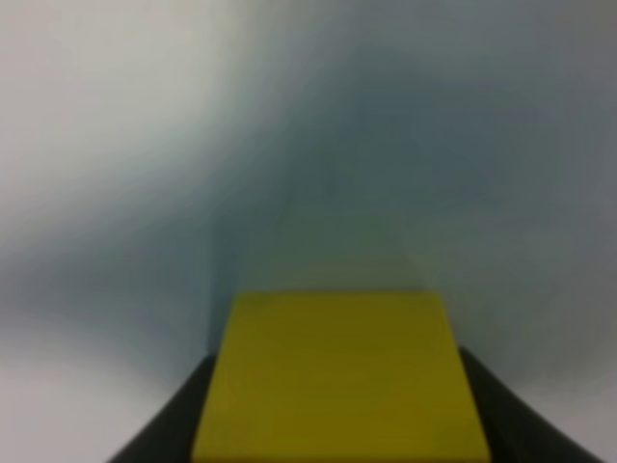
Q1. Which lies at a shorter distance from the camera: pixel column 150, row 256 or the yellow block seen at column 337, row 377? Tell me briefly.
A1. That would be the yellow block seen at column 337, row 377.

Q2. i need the depth for pixel column 523, row 363
Tell me briefly.
A2. It's 0.125 m away.

Q3. How far off is pixel column 329, row 411 from whoever took this picture? Tell me briefly.
A3. Somewhere near 0.087 m.

Q4. I want to know how far pixel column 303, row 177 is from the camera. Tell me briefly.
A4. Its depth is about 0.107 m.

Q5. How far is it from pixel column 422, row 206 over to pixel column 150, row 256? Tell me briefly.
A5. Around 0.052 m.

